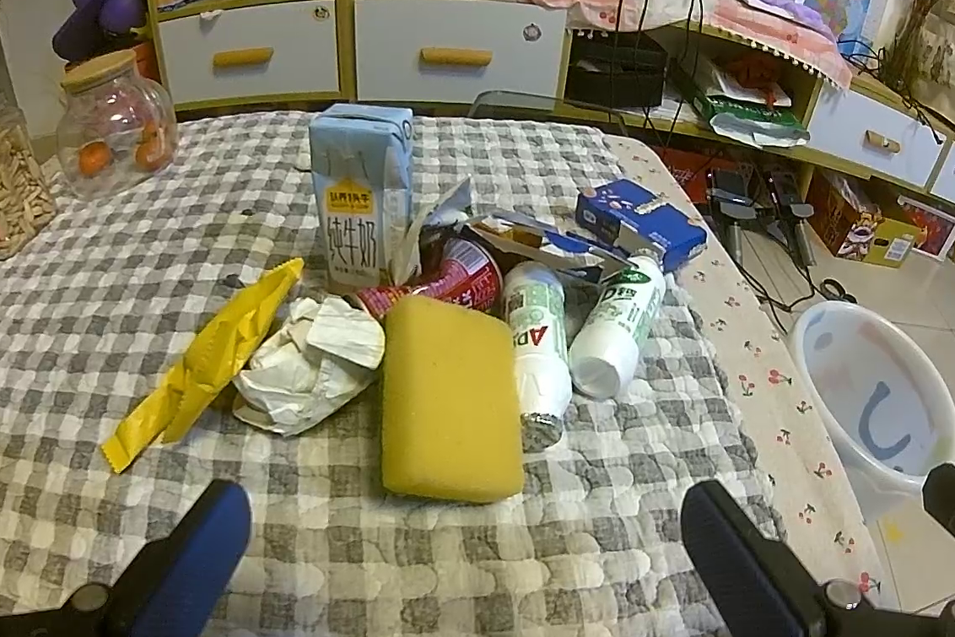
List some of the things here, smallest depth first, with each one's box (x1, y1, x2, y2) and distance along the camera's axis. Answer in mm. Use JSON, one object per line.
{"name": "yellow sponge", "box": [382, 295, 523, 503], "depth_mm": 207}
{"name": "yellow wrapper", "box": [101, 258, 304, 473], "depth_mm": 221}
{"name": "crumpled white paper", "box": [234, 296, 385, 435], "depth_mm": 226}
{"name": "blue milk carton", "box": [310, 103, 413, 293], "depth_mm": 254}
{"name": "white plastic bottle", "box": [569, 256, 666, 400], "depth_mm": 258}
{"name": "red can", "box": [353, 237, 502, 321], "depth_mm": 276}
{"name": "white plastic bottle", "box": [504, 262, 572, 452], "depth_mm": 281}
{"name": "dark blue box", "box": [576, 180, 707, 273], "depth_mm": 364}
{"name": "glass jar with lid", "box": [57, 50, 178, 199], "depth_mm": 384}

